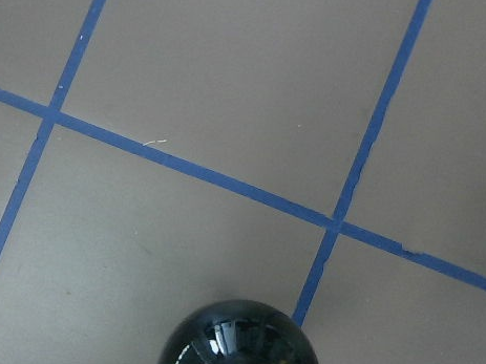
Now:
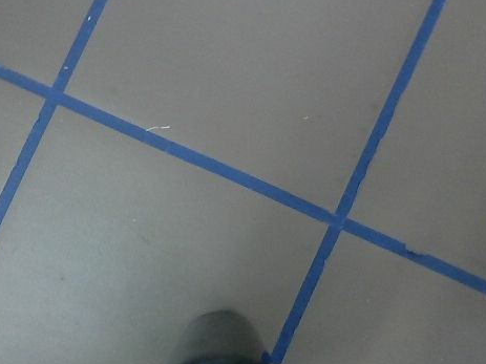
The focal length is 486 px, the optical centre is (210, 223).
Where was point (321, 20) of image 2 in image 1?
[310, 28]
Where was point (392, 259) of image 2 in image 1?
[388, 259]
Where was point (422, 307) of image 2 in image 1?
[420, 305]
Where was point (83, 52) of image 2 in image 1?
[77, 70]
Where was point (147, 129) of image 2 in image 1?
[144, 143]
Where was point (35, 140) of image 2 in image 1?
[34, 158]
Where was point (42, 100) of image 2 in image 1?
[39, 119]
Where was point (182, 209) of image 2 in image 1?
[182, 220]
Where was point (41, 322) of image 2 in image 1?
[50, 337]
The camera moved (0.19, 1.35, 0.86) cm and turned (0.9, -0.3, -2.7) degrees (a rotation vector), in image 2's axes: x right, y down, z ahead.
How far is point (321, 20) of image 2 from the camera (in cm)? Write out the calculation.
Match in image 1: (310, 28)
Lens distortion: small
Without the rotation = (310, 28) rotated by (-0.9, 0.3, 2.7) degrees = (321, 42)
Shift in y = 42 - 20 = 22 px
Pixels from centre = 42 - 223 = -181 px
Depth = (focal length * move down - pixels from centre * move ahead) / shift = (486 * 1.35 - (-181) * 0.86) / 22 = (656.1 - (-155.66)) / 22 = 811.76 / 22 = 36.9 cm
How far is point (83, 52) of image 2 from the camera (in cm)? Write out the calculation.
Match in image 1: (77, 70)
Lens distortion: small
Without the rotation = (77, 70) rotated by (-0.9, 0.3, 2.7) degrees = (87, 73)
Shift in y = 73 - 52 = 21 px
Pixels from centre = 73 - 223 = -150 px
Depth = (focal length * move down - pixels from centre * move ahead) / shift = (486 * 1.35 - (-150) * 0.86) / 21 = (656.1 - (-129)) / 21 = 785.1 / 21 = 37.4 cm
